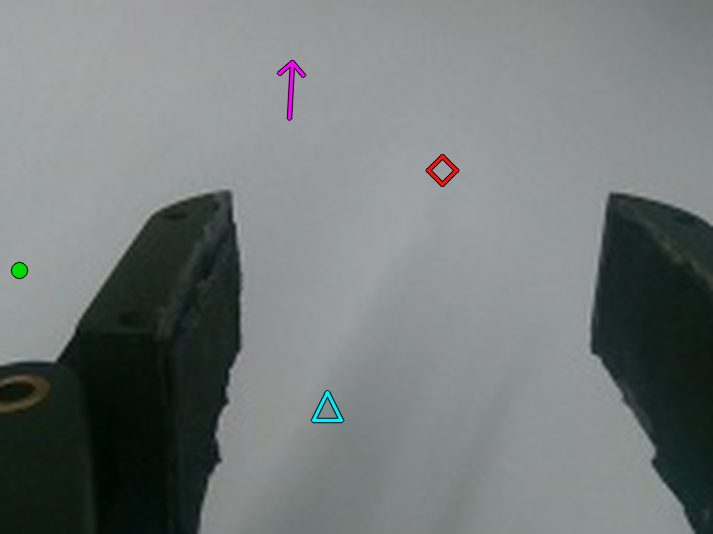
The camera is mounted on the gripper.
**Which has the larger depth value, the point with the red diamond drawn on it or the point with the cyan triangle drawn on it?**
point with the red diamond drawn on it

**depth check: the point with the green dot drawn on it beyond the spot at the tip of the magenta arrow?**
No

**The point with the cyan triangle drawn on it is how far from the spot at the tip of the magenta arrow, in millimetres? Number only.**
116

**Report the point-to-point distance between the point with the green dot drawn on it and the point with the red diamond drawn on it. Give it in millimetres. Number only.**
123

